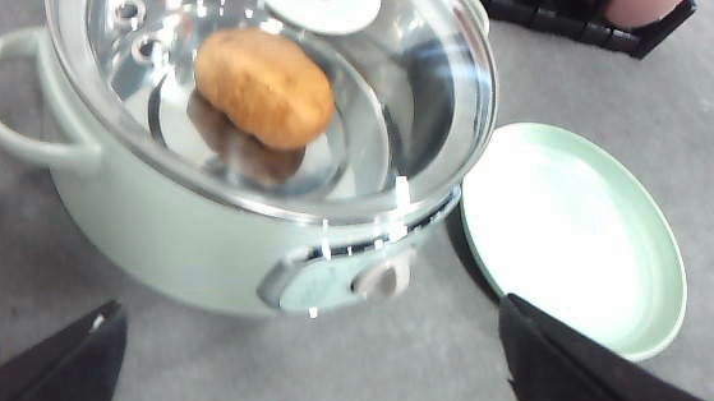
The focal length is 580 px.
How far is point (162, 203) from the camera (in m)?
0.26
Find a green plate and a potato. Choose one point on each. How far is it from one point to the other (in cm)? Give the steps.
Green plate: at (565, 230), depth ≈ 49.6 cm
Potato: at (256, 74), depth ≈ 34.0 cm
Gap across the image ≈ 26.8 cm
Depth gap = 49.6 - 34.0 = 15.6 cm
Straight-line distance = √(gap across the image² + depth gap²) = √(26.8² + 15.6²) = 31.0 cm
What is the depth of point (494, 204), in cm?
48.6
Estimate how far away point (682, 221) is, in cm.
55.4
